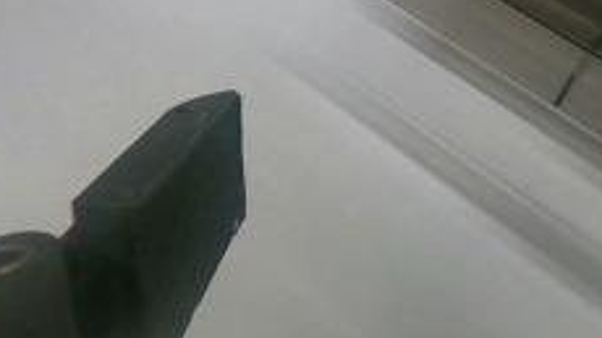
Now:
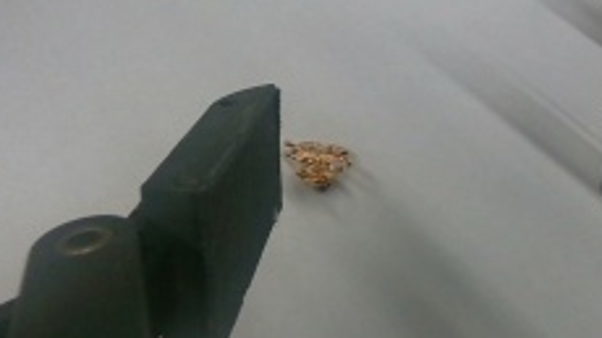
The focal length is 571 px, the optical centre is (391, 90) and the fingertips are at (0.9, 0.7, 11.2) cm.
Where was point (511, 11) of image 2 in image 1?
[335, 18]
